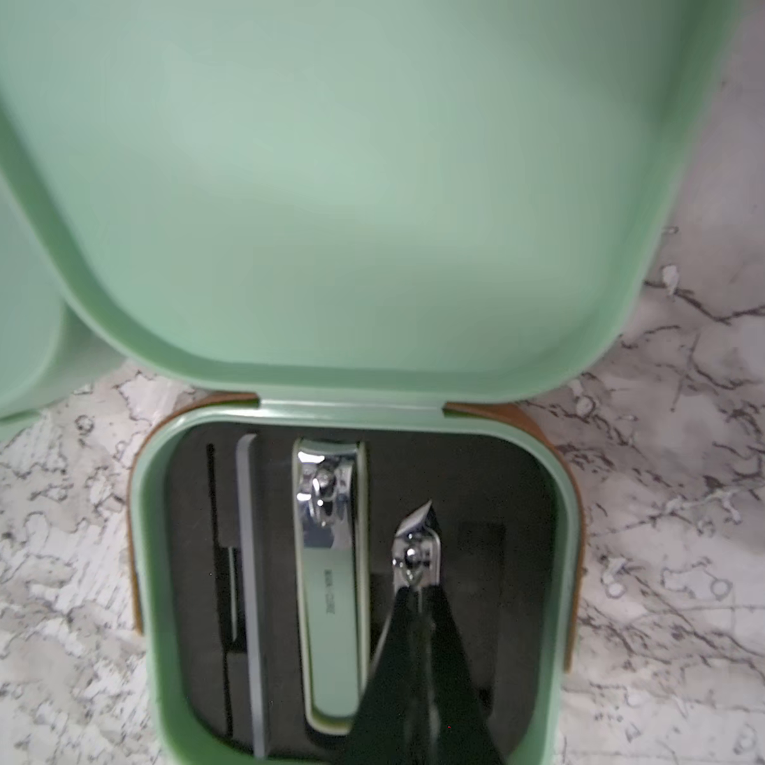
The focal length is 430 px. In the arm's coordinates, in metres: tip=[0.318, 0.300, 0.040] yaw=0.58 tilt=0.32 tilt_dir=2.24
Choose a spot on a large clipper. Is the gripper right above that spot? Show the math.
Large clipper: at (332, 583)
Where the gripper would land: (426, 579)
Gap right in the image ≈ -0.024 m
Gap up in the image ≈ -0.002 m
Image right, in the arm's axes = (cos(yaw), sin(yaw)) = (cos(0.58), sin(0.58)) = (0.836, 0.548)
Image up, in the arm's axes = (-sin(yaw), cos(yaw)) = (-0.548, 0.836)
Move = gap right × image right + gap up × image up = -0.024 × (0.836, 0.548) + (-0.002) × (-0.548, 0.836) = (-0.019, -0.015) m
New position = tip + move = (0.318, 0.300) + (-0.019, -0.015) = (0.299, 0.285) m
Distance to move = √((-0.019)² + (-0.015)²) = 0.024 m
Lined up (within 0.02 m)? 0.024 ≥ 0.02, so no
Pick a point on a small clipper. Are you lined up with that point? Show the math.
Small clipper: at (414, 543)
Where the gripper would land: (426, 579)
Gap right in the image ≈ -0.003 m
Gap up in the image ≈ 0.009 m
Image right, in the arm's axes = (cos(yaw), sin(yaw)) = (cos(0.58), sin(0.58)) = (0.836, 0.548)
Image up, in the arm's axes = (-sin(yaw), cos(yaw)) = (-0.548, 0.836)
Move = gap right × image right + gap up × image up = -0.003 × (0.836, 0.548) + 0.009 × (-0.548, 0.836) = (-0.007, 0.006) m
New position = tip + move = (0.318, 0.300) + (-0.007, 0.006) = (0.311, 0.306) m
Distance to move = √((-0.007)² + 0.006²) = 0.009 m
Lined up (within 0.02 m)? 0.009 < 0.02, so yes
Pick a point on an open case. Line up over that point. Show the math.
Open case: at (150, 562)
Where the gripper would land: (426, 579)
Gap right in the image ≈ -0.069 m
Gap up in the image ≈ 0.004 m
Image right, in the arm's axes = (cos(yaw), sin(yaw)) = (cos(0.58), sin(0.58)) = (0.836, 0.548)
Image up, in the arm's axes = (-sin(yaw), cos(yaw)) = (-0.548, 0.836)
Move = gap right × image right + gap up × image up = -0.069 × (0.836, 0.548) + 0.004 × (-0.548, 0.836) = (-0.060, -0.034) m
New position = tip + move = (0.318, 0.300) + (-0.060, -0.034) = (0.258, 0.266) m
Distance to move = √((-0.060)² + (-0.034)²) = 0.069 m
Lined up before the move (within 0.02 m)? 0.069 ≥ 0.02, so no
